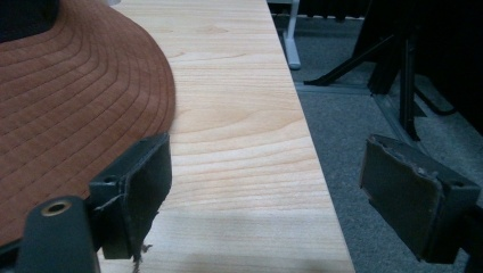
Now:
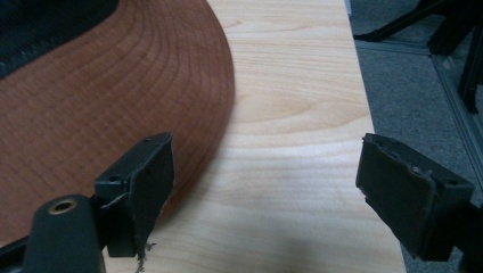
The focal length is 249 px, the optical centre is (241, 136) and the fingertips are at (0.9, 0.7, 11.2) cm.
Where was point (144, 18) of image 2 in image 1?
[83, 43]
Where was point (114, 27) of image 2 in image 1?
[43, 43]
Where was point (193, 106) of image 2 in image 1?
[127, 116]
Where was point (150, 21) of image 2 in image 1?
[90, 47]
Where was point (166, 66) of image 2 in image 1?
[100, 79]
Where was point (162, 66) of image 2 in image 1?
[95, 79]
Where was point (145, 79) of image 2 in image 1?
[72, 86]
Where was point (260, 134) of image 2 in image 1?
[199, 142]
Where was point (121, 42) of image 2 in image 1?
[48, 55]
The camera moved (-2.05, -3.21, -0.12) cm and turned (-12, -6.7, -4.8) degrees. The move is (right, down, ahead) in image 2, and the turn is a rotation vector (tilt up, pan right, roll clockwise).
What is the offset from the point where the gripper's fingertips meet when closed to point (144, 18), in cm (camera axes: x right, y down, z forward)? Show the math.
In image 1: (83, 43)
Lens distortion: small
Corrected for the turn = (83, 43) rotated by (12, 6.7, 4.8) degrees = (117, -27)
Shift in y = -27 − 18 = -45 px
Pixels from centre = -27 − 136 = -163 px
Depth = (focal length × move down − pixels from centre × move ahead) ÷ shift = (249 × (-3.21) − (-163) × (-0.12)) ÷ (-45) = (-799.29 − 19.56) ÷ (-45) = -818.85 ÷ (-45) = 18.2 cm
Right of the camera = (x − centre x) × depth ÷ focal length = (144 − 241) × 18.2 ÷ 249 = -7.1 cm
Down from the camera = (y − centre y) × depth ÷ focal length = (18 − 136) × 18.2 ÷ 249 = -8.6 cm
From the fingertips = (right, down, depth) − fingertips = (-7.1, -8.6, 18.2) − (0.9, 0.7, 11.2) = (-8.0, -9.3, 7.0) cm
If I closed now, would that point be between the fingertips? no
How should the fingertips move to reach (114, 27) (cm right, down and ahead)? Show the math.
In image 1: (43, 43)
Lens distortion: small
Corrected for the turn = (43, 43) rotated by (12, 6.7, 4.8) degrees = (79, -28)
Shift in y = -28 − 27 = -55 px
Pixels from centre = -28 − 136 = -164 px
Depth = (focal length × move down − pixels from centre × move ahead) ÷ shift = (249 × (-3.21) − (-164) × (-0.12)) ÷ (-55) = (-799.29 − 19.68) ÷ (-55) = -818.97 ÷ (-55) = 14.9 cm
Right of the camera = (x − centre x) × depth ÷ focal length = (114 − 241) × 14.9 ÷ 249 = -7.6 cm
Down from the camera = (y − centre y) × depth ÷ focal length = (27 − 136) × 14.9 ÷ 249 = -6.5 cm
From the fingertips = (right, down, depth) − fingertips = (-7.6, -6.5, 14.9) − (0.9, 0.7, 11.2) = (-8.5, -7.2, 3.7) cm
If I closed now, would that point be between the fingertips? no
